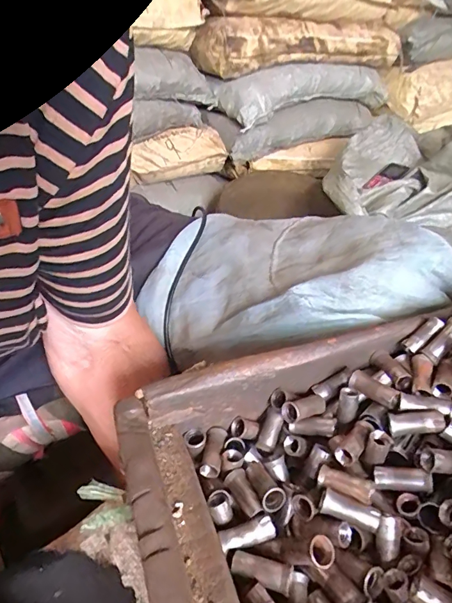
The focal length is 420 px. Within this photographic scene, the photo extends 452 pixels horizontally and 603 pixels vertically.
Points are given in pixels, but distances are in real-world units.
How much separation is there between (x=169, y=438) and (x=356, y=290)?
0.489 ft

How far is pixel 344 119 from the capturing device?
1096 millimetres

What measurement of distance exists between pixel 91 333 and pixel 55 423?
22.0 cm

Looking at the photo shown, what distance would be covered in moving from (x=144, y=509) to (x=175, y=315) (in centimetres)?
20.0

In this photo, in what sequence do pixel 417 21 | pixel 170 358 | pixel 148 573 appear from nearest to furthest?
pixel 148 573, pixel 170 358, pixel 417 21

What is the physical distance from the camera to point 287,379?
229 mm

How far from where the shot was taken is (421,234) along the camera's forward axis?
29.1 cm

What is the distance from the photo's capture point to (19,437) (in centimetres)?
44.1

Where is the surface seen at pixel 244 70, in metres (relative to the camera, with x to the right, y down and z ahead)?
(0.040, -0.494, 0.887)

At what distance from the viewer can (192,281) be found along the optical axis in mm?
353

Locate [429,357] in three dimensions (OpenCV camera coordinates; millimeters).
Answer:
(111, 31, 227)

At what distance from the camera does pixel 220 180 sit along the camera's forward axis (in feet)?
3.429

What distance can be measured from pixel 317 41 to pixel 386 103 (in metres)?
0.320

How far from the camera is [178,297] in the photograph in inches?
13.90

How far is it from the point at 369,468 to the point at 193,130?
0.872m

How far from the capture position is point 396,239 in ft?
0.977

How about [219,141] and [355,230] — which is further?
[219,141]

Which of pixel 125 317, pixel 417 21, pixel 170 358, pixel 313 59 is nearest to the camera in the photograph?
pixel 125 317

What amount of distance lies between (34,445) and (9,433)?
2.9 cm

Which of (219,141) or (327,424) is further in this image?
(219,141)

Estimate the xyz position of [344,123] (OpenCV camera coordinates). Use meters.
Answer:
(0.311, -0.467, 1.088)

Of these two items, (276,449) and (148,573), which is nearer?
(148,573)

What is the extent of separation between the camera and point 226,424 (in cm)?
23.3
